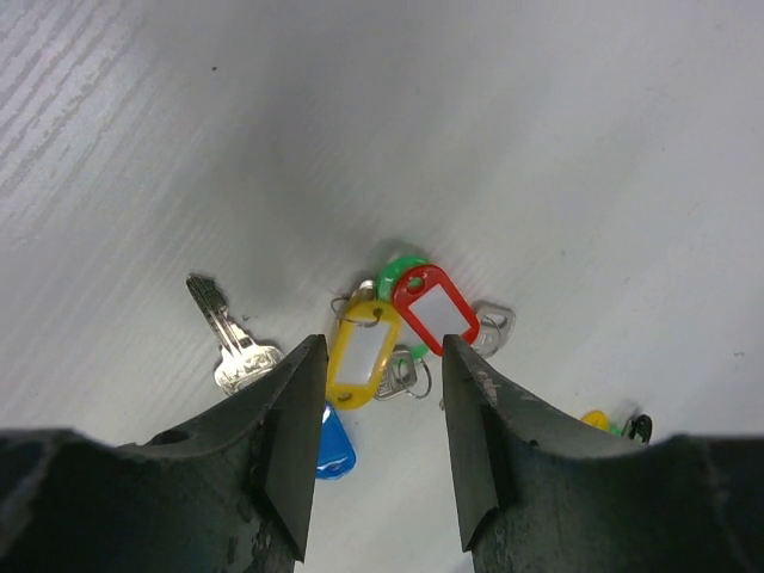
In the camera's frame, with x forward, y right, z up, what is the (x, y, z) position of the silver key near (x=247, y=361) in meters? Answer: (0.162, -0.049, -0.026)
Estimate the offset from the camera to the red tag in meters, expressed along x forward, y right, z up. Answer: (0.170, 0.014, -0.006)
